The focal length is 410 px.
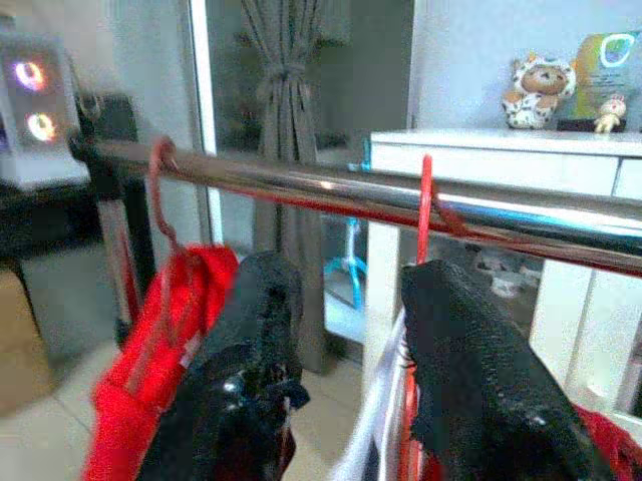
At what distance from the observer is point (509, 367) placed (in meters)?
0.06

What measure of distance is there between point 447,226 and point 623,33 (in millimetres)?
894

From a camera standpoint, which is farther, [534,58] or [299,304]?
[534,58]

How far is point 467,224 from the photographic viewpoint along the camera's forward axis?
180 mm

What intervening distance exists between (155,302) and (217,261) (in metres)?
0.06

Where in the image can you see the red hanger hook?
[425,201]

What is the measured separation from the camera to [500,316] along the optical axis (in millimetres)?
72

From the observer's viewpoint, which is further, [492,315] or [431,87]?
[431,87]

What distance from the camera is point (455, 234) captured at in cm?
18.8

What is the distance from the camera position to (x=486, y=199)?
0.17 m

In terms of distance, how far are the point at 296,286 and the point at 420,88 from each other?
3.623 feet

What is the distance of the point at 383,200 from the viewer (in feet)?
0.65

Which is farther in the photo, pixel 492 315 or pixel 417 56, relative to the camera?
pixel 417 56

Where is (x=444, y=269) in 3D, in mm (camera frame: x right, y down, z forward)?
(27, 7, 89)

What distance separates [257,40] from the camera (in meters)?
1.19

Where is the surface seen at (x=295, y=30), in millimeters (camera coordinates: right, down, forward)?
(-75, -592, 1168)

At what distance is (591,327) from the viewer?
0.63 m

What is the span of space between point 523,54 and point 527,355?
104.2 cm
